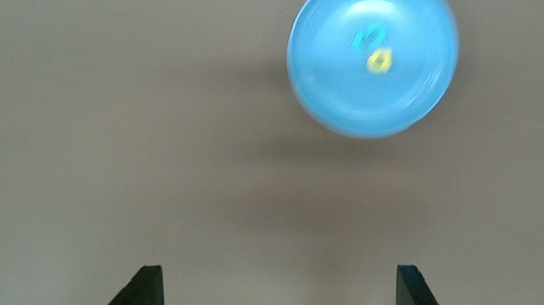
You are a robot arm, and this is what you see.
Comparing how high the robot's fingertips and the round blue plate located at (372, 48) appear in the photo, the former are lower.
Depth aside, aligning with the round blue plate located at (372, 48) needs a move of 0.089 m to the right and 0.127 m up.
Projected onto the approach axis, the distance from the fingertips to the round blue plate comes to 0.329 m.
